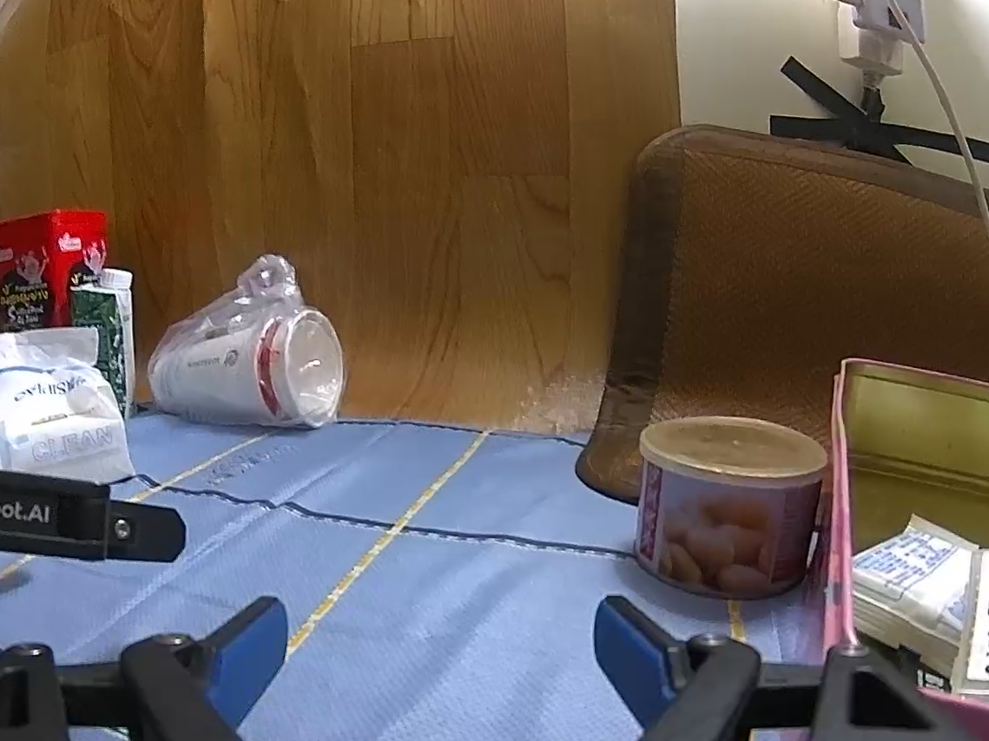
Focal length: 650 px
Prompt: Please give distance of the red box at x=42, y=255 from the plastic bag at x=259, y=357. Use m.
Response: 0.230

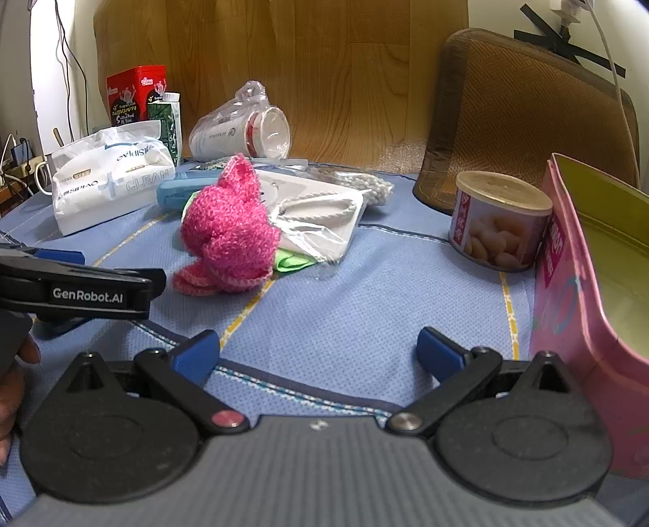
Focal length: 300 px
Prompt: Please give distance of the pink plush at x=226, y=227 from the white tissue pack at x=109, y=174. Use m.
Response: 0.231

